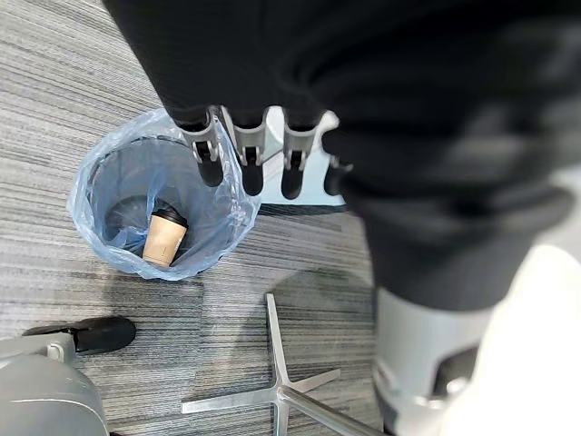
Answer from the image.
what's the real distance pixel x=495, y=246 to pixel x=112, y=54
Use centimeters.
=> 80.4 centimeters
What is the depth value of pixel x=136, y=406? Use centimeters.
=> 55.2 centimeters, roughly.
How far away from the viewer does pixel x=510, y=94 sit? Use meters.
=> It's roughly 0.043 meters from the lens.
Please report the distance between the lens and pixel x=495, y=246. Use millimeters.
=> 53 millimeters.
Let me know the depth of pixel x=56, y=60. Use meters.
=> I'd say 0.559 meters.
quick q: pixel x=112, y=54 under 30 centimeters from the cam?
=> No.
